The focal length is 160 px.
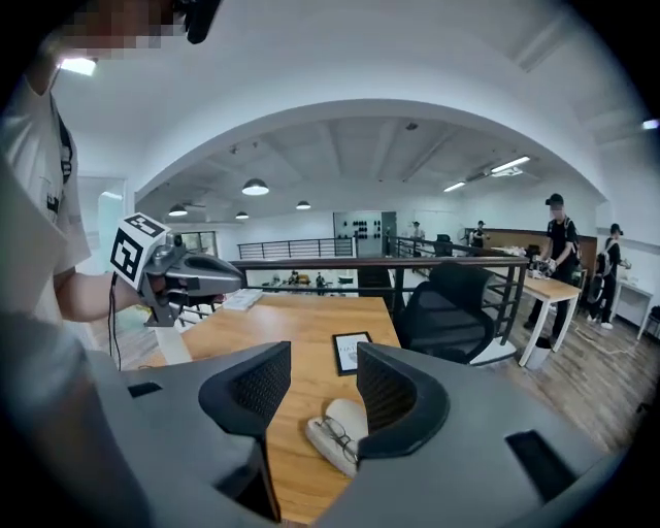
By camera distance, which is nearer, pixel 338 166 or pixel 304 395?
pixel 304 395

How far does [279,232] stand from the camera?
6501 millimetres

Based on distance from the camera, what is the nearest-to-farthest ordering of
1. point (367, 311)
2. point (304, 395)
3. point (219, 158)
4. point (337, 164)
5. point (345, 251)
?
1. point (304, 395)
2. point (367, 311)
3. point (219, 158)
4. point (337, 164)
5. point (345, 251)

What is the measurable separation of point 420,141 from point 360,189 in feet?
9.62

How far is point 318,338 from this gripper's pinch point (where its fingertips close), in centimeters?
60.6

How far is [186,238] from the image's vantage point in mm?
4699

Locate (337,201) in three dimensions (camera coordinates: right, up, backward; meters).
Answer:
(0.300, 2.479, -5.828)

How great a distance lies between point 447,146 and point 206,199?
7.20 meters

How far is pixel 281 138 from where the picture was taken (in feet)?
9.36

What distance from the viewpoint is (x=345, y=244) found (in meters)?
6.54

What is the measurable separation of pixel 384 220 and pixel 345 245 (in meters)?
1.90

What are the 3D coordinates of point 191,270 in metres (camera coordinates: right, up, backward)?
(-0.192, -0.008, -0.174)

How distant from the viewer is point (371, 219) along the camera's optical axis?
239.92 inches

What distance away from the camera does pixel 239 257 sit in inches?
278.67

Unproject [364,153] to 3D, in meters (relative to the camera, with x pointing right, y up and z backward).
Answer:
(0.942, 3.060, -3.675)

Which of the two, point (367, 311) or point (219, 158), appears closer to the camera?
point (367, 311)

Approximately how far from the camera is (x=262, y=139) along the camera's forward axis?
2.72 meters

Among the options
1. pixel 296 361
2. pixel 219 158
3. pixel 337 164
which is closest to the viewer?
pixel 296 361

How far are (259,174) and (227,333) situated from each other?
17.145 feet

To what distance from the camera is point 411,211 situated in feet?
17.76

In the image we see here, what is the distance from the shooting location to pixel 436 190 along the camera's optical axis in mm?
4917

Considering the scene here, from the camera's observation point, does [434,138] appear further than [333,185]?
No

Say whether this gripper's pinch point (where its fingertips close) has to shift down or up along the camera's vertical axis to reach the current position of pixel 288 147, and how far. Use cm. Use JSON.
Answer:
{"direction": "up", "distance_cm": 295.3}

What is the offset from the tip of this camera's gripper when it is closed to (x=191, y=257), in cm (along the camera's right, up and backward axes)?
(-20.5, 6.5, -8.6)

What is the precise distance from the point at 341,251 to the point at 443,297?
6.06m

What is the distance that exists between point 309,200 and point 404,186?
146.63 inches

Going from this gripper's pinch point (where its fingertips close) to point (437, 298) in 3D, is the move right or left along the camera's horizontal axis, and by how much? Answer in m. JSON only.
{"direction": "right", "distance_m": 0.527}
